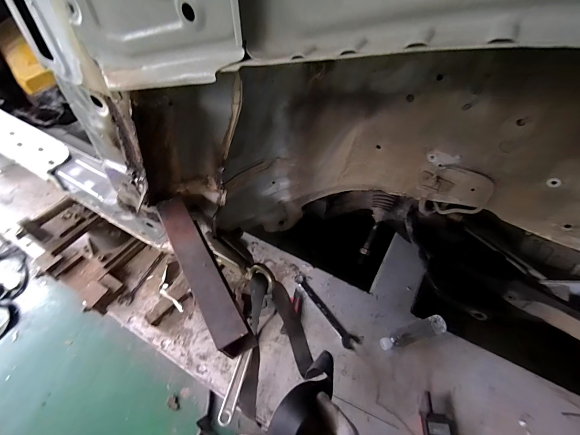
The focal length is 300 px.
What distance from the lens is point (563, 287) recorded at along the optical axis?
1.27 metres

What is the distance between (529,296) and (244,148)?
0.69 meters

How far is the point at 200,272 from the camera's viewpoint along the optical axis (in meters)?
0.45

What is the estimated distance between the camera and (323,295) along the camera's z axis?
39.78 inches

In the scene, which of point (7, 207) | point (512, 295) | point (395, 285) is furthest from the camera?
point (7, 207)

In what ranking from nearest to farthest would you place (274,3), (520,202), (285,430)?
(274,3), (285,430), (520,202)

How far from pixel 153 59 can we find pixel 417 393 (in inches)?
36.86

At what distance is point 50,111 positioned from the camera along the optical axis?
3.162ft

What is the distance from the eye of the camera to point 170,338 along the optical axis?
3.044 ft

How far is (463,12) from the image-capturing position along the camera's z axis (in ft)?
0.48

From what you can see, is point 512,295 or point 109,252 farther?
point 109,252

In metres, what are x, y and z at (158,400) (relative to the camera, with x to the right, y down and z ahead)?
(-0.560, 0.781, 1.267)

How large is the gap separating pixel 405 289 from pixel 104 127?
3.202ft

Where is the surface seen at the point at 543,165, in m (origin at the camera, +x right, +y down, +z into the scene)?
(0.358, -0.074, 0.419)

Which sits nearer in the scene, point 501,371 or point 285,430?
point 285,430

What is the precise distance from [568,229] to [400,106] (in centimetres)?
32.3

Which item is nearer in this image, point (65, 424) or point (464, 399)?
point (464, 399)

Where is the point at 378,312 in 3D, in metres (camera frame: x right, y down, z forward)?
(0.288, 0.309, 0.972)

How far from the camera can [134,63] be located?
0.28 meters

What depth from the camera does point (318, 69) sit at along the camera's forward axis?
1.378 ft

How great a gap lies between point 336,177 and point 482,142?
11.87 inches

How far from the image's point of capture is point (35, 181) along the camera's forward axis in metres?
1.41

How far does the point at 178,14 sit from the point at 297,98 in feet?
0.94
